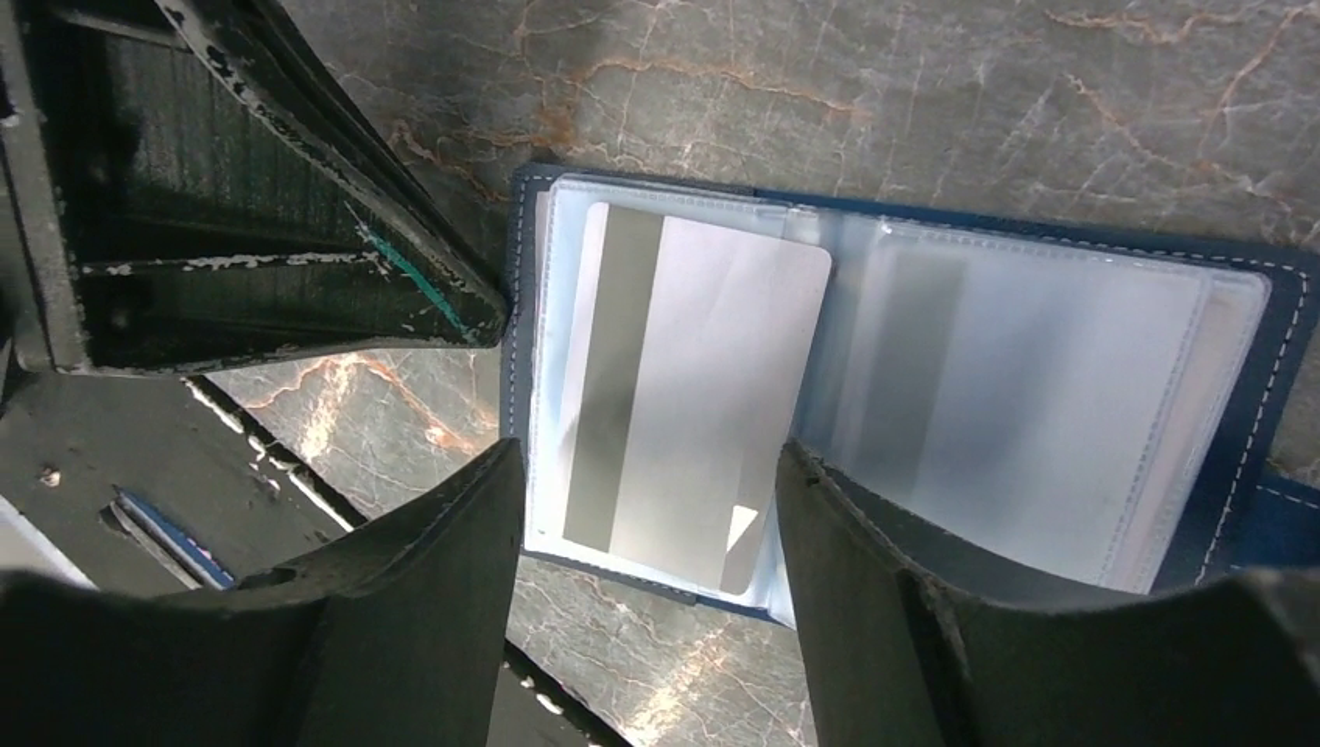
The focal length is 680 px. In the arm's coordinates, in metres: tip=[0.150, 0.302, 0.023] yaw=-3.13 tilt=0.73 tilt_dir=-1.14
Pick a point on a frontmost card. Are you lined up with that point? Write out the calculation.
Frontmost card: pixel (699, 296)
Where the gripper would land, going straight down: (669, 432)
Offset right in the image ≈ 0.007 m
Offset up in the image ≈ 0.033 m
Image right, in the arm's axes = (cos(yaw), sin(yaw)) = (cos(-3.13), sin(-3.13)) = (-1.000, -0.012)
Image up, in the arm's axes = (-sin(yaw), cos(yaw)) = (0.012, -1.000)
Move = offset right · image right + offset up · image up = 0.007 · (-1.000, -0.012) + 0.033 · (0.012, -1.000) = (-0.007, -0.033) m
Goal = tip + move = (0.150, 0.302) + (-0.007, -0.033) = (0.143, 0.269) m
Distance to move = √((-0.007)² + (-0.033)²) = 0.034 m
Lined up (within 0.02 m)? 0.034 ≥ 0.02, so no
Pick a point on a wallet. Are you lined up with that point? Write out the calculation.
Wallet: pixel (1032, 372)
Where the gripper would land, going straight down: (669, 432)
Offset right in the image ≈ 0.076 m
Offset up in the image ≈ 0.020 m
Image right, in the arm's axes = (cos(yaw), sin(yaw)) = (cos(-3.13), sin(-3.13)) = (-1.000, -0.012)
Image up, in the arm's axes = (-sin(yaw), cos(yaw)) = (0.012, -1.000)
Move = offset right · image right + offset up · image up = 0.076 · (-1.000, -0.012) + 0.020 · (0.012, -1.000) = (-0.076, -0.021) m
Goal = tip + move = (0.150, 0.302) + (-0.076, -0.021) = (0.074, 0.281) m
Distance to move = √((-0.076)² + (-0.021)²) = 0.079 m
Lined up (within 0.02 m)? 0.079 ≥ 0.02, so no
